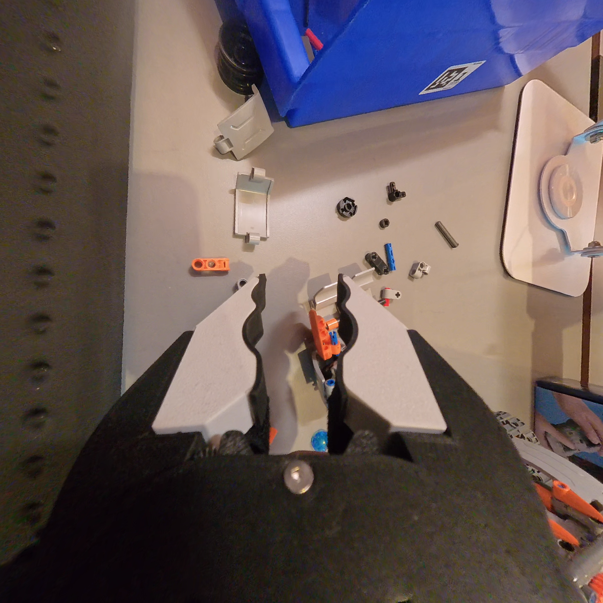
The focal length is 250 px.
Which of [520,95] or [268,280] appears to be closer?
[268,280]

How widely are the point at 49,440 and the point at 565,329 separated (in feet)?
1.616

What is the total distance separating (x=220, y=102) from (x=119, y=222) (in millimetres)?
107

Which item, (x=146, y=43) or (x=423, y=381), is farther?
(x=146, y=43)

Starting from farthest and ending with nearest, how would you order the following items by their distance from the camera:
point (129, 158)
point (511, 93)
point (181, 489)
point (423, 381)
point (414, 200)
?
point (511, 93) → point (414, 200) → point (129, 158) → point (423, 381) → point (181, 489)

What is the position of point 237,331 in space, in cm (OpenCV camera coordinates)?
(-2.3, 1.1, 9.1)

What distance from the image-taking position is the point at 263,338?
0.183m

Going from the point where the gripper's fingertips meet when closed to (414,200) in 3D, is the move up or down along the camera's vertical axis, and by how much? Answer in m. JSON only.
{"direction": "up", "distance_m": 0.077}

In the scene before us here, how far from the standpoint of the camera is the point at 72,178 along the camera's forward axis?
0.124 meters

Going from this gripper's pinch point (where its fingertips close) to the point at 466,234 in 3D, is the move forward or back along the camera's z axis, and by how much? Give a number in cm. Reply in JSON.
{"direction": "forward", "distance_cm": 10.2}

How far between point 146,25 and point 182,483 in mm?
241

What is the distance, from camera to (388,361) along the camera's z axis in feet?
0.262

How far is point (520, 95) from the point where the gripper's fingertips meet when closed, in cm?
34.5

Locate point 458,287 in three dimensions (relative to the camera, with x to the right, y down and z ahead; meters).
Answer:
(0.156, -0.014, 0.251)

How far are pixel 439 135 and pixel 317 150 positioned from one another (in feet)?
0.433

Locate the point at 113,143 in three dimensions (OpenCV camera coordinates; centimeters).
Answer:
(-10.0, -8.5, 13.5)

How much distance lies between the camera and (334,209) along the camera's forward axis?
20.2 cm

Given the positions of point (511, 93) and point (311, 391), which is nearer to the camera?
point (311, 391)

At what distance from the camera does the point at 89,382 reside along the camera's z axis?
0.131m

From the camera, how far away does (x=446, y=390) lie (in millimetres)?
71

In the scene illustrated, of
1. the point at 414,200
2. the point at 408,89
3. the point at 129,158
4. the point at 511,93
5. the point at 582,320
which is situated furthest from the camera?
the point at 582,320

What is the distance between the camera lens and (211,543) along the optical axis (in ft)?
0.135

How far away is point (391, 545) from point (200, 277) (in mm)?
161

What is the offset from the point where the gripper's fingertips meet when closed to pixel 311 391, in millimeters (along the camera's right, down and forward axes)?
(7, 85, 44)

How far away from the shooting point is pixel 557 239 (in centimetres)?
30.2

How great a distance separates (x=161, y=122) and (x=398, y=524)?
0.216m

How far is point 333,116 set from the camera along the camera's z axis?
0.626 feet
